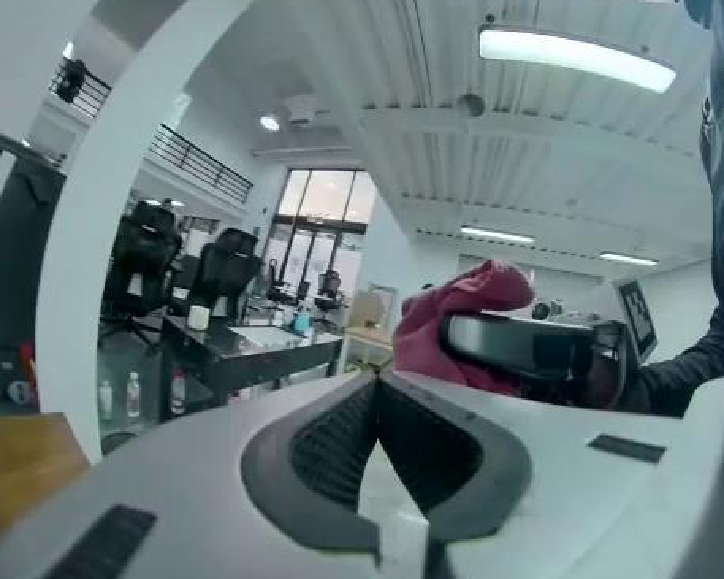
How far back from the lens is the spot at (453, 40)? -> 3.4 ft.
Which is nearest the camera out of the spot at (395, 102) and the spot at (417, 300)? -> The spot at (417, 300).
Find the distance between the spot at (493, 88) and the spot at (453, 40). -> 1.7 ft.
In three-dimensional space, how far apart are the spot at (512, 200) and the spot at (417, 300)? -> 12.4 ft.
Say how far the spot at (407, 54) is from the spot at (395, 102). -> 1.8 ft.
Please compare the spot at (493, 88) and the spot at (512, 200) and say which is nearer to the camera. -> The spot at (493, 88).
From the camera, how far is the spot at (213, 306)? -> 5.5 ft.
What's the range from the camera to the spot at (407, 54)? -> 4.1 ft.
